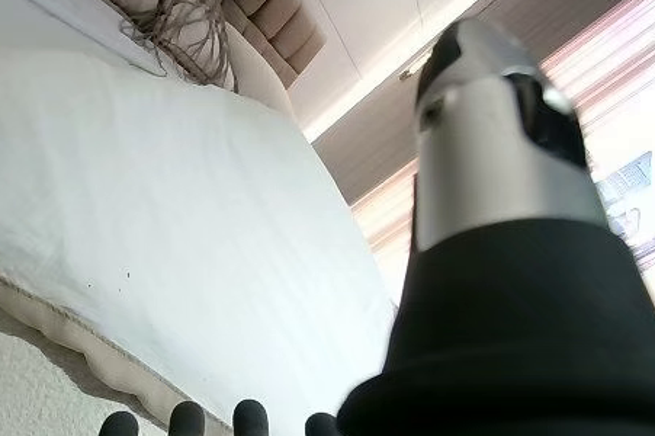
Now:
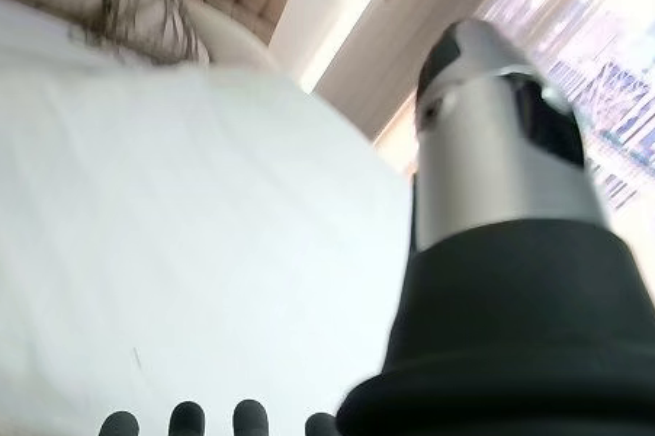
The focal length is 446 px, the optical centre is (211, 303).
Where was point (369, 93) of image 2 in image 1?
[365, 158]
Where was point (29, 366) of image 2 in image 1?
[51, 258]
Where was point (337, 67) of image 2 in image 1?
[344, 126]
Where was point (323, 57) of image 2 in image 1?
[334, 113]
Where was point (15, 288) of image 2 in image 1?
[52, 205]
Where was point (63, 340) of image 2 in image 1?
[77, 249]
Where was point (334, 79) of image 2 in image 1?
[339, 136]
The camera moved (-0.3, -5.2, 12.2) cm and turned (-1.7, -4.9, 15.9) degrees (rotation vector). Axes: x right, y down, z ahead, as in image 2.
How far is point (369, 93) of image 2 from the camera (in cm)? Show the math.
Match in image 1: (365, 158)
Lens distortion: small
Without the rotation = (365, 158) rotated by (1.7, 4.9, -15.9) degrees = (361, 95)
Shift in x = 361 - 369 = -8 px, too small to triangulate
Depth by eye ≈ 250.0 cm
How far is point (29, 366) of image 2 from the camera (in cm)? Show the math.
Match in image 1: (51, 258)
Lens distortion: small
Without the rotation = (51, 258) rotated by (1.7, 4.9, -15.9) degrees = (84, 285)
Shift in y = 285 - 366 = -81 px
Pixels from centre = 285 - 303 = -18 px
Depth = (focal length × move down - pixels from centre × move ahead) / shift = (446 × (-5.2) - (-18) × 12.2) / (-81) = (-2319.2 - (-219.6)) / (-81) = -2099.6 / (-81) = 25.9 cm
